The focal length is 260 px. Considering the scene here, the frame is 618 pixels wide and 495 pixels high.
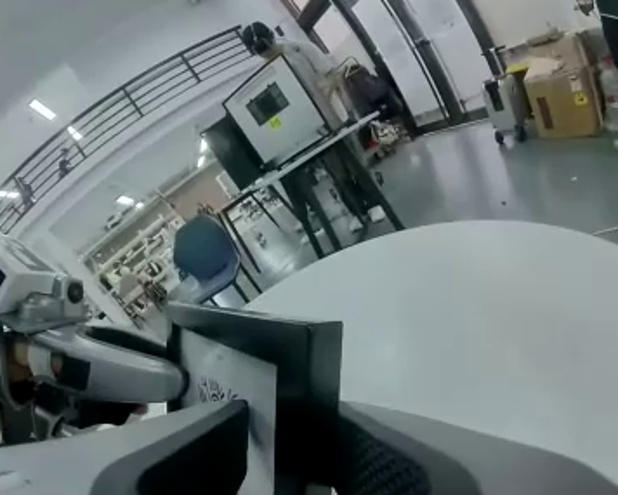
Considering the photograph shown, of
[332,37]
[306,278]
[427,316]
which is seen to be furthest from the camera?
[332,37]

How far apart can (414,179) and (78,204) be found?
5.452 meters

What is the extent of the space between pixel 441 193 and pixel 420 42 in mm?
2495

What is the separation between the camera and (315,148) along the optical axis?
1277 millimetres

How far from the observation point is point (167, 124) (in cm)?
429.8

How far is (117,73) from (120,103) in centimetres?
68.3

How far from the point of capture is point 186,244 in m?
1.736

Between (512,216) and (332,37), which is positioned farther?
(332,37)

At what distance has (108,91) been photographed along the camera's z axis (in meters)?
3.888

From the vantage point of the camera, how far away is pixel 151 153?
458.4 cm

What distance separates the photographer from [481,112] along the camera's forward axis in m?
2.953

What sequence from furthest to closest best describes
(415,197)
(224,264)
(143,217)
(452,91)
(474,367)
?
1. (143,217)
2. (452,91)
3. (415,197)
4. (224,264)
5. (474,367)

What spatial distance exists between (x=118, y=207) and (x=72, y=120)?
2.123 meters

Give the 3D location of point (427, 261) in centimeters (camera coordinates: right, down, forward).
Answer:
(12.4, 1.3, 26.4)

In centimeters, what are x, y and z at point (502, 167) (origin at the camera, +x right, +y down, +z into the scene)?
(148.0, -62.9, 177.2)

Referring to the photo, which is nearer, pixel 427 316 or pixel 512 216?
pixel 427 316

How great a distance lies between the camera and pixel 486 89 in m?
1.880

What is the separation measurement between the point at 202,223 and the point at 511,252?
71.53 inches

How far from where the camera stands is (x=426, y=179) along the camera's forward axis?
236.9 cm

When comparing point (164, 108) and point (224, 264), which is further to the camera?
point (164, 108)

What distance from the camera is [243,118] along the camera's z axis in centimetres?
135.7

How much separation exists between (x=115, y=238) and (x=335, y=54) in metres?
5.424

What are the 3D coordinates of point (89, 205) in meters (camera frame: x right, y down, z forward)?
(-4.428, -0.950, 4.310)
